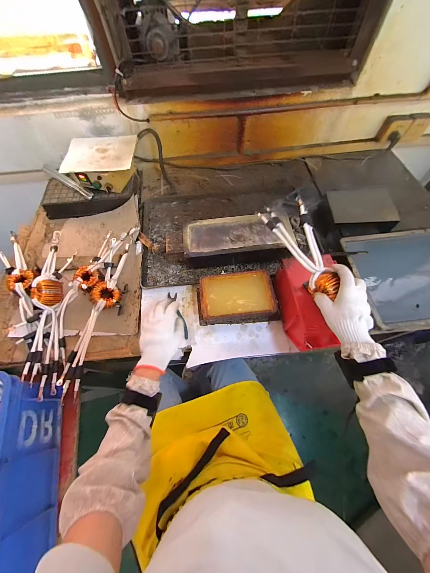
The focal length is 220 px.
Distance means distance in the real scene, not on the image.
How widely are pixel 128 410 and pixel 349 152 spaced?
1311 mm

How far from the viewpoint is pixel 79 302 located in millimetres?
714

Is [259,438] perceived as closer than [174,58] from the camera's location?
Yes

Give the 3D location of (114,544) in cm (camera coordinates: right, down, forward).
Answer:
(-12.8, 32.9, 28.2)

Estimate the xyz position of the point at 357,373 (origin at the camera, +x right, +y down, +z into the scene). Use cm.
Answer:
(24.2, 14.7, 37.3)

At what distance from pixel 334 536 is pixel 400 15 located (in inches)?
48.24

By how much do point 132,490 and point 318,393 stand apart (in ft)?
4.058

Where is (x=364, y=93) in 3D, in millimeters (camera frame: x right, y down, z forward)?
(568, -737, 811)

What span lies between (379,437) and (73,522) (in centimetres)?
43.0

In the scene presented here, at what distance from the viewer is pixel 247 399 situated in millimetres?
576

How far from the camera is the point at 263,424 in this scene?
0.537 metres

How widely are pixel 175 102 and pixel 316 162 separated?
0.646 meters

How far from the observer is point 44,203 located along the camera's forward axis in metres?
0.826

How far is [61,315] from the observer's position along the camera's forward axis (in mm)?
643

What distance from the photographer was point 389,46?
70.1 cm

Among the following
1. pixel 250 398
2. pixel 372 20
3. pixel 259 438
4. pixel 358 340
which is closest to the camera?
pixel 358 340

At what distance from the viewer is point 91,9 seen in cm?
58.8

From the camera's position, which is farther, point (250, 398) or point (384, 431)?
point (250, 398)

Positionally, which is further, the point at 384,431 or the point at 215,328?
the point at 215,328

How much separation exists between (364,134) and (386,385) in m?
1.114

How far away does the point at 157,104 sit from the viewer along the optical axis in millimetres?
772

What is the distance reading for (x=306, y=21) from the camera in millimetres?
632

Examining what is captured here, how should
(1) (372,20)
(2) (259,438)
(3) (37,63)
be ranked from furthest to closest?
(3) (37,63) → (1) (372,20) → (2) (259,438)
